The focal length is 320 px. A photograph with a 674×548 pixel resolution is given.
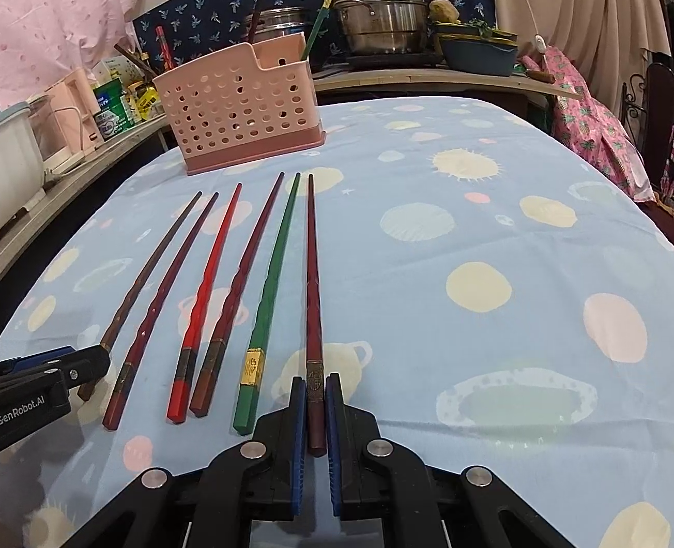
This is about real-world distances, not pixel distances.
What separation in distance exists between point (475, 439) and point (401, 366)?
0.04 metres

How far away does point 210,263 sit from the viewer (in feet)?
0.67

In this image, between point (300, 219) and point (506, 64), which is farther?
point (506, 64)

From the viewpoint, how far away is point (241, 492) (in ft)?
0.19

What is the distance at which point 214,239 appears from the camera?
0.23 meters

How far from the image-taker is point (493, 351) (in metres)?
0.12

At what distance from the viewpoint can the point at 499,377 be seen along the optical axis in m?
0.11

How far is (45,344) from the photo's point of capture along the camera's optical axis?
0.18 meters

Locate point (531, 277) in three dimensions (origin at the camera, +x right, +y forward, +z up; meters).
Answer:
(0.106, 0.152, 0.001)

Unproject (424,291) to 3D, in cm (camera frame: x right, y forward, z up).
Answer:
(4.4, 15.8, -0.8)

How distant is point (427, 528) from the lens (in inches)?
1.82

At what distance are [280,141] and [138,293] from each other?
24.0 centimetres

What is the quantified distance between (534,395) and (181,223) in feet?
0.96

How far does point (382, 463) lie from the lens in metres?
0.07

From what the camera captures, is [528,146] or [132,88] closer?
[528,146]

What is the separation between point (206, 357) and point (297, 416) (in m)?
0.07

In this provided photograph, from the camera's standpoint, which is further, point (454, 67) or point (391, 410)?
point (454, 67)
